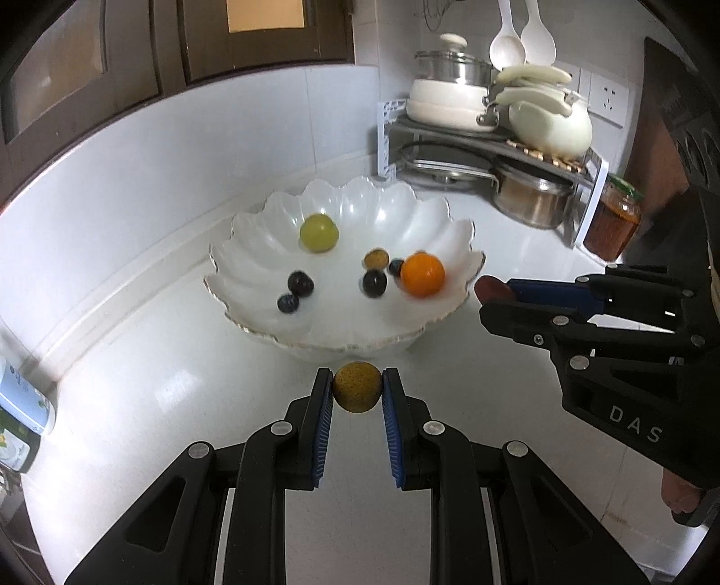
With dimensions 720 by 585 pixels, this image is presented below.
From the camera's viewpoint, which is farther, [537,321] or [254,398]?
[254,398]

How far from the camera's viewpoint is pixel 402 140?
50.0 cm

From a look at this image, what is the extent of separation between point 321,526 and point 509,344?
23.6 cm

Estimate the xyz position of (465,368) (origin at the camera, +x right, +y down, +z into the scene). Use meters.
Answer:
(0.099, 0.058, 0.234)

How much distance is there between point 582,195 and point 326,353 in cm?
60.3

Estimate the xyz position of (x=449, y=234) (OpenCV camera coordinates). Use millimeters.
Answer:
(107, -82, 301)

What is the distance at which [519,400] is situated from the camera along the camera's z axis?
20.6 cm

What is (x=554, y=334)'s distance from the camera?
0.275ft

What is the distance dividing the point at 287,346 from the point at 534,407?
21.6cm

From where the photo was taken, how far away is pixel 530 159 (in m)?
0.31

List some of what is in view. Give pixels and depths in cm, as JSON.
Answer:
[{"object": "yellow-brown round fruit", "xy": [357, 387], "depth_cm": 10.8}, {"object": "scalloped white bowl", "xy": [252, 252], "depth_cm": 31.1}]

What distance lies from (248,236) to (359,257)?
5.48 inches

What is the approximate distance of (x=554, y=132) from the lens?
27.8cm

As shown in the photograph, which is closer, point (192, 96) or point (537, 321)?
point (537, 321)

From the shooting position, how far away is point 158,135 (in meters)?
0.23

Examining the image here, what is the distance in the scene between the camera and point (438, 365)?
0.784 ft

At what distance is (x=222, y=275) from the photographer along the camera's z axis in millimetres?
255

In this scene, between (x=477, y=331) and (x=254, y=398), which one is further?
(x=477, y=331)
